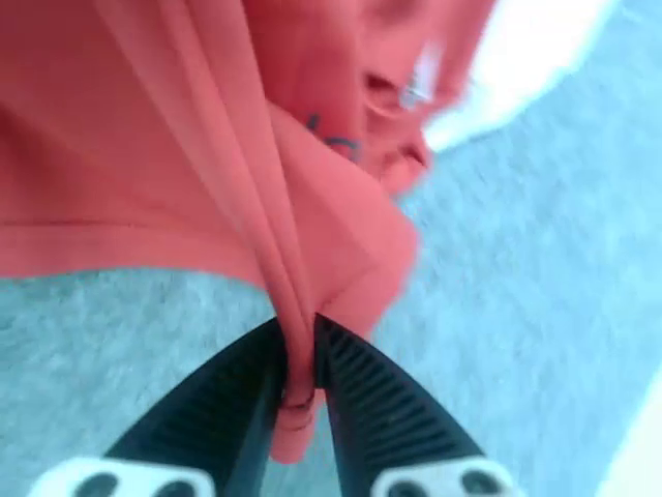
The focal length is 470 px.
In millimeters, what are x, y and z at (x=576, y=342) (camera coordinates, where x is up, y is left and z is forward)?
(-58, -147, 293)

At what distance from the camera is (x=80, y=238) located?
0.529ft

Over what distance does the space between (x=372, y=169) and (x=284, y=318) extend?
0.076 meters

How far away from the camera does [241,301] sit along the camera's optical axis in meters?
0.204

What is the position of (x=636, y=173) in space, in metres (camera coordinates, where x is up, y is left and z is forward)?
(0.043, -0.167, 0.265)

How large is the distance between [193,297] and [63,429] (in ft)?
0.249

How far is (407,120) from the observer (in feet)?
0.570

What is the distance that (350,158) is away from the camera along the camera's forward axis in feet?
0.559

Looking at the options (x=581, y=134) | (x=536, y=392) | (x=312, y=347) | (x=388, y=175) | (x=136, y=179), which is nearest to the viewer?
(x=312, y=347)

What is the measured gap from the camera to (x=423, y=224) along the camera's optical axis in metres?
0.224

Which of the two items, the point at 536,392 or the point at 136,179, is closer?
the point at 136,179

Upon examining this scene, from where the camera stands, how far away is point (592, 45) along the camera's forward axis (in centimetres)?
22.5

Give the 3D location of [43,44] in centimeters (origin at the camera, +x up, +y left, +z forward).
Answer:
(5.8, 8.3, 13.1)

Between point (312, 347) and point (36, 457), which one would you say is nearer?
point (312, 347)

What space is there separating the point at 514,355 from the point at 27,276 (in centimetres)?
24.6

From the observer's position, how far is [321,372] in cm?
12.4

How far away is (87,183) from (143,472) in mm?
111

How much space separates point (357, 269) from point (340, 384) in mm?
93

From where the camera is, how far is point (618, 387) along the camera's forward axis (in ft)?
1.064

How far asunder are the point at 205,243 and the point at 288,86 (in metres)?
0.066

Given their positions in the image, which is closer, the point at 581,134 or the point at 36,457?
the point at 36,457

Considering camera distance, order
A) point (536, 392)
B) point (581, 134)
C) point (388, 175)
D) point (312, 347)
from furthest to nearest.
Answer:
point (536, 392) → point (581, 134) → point (388, 175) → point (312, 347)

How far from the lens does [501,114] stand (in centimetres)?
20.0
